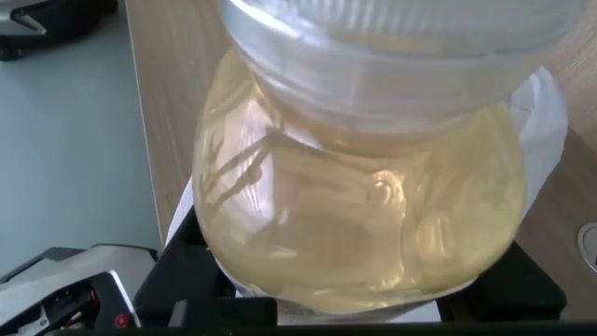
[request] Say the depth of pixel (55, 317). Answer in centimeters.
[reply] about 68.9 cm
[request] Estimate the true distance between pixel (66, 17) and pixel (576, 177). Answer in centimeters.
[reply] about 186.9 cm
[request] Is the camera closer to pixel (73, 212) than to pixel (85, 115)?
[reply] yes
